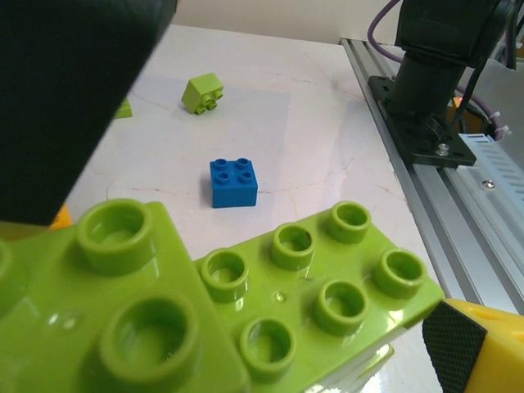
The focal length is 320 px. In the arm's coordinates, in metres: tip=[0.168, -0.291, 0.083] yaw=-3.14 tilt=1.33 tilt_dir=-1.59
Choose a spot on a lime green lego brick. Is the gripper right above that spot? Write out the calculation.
Lime green lego brick: at (309, 295)
Spot straight below the gripper: (267, 315)
Error right in the picture ~ 0.007 m
Error up in the picture ~ -0.011 m (measured in the arm's xy plane; from this camera angle, the point appears above the landing spot)
Picture right, in the arm's axes = (cos(yaw), sin(yaw)) = (cos(-3.14), sin(-3.14)) = (-1.000, -0.002)
Picture up, in the arm's axes = (-sin(yaw), cos(yaw)) = (0.002, -1.000)
Move = error right * picture right + error up * picture up = 0.007 * (-1.000, -0.002) + (-0.011) * (0.002, -1.000) = (-0.007, 0.011) m
Target = tip + move = (0.168, -0.291) + (-0.007, 0.011) = (0.161, -0.280) m
Distance to move = sqrt((-0.007)**2 + 0.011**2) = 0.013 m
Lined up (within 0.02 m)? 0.013 < 0.02, so yes
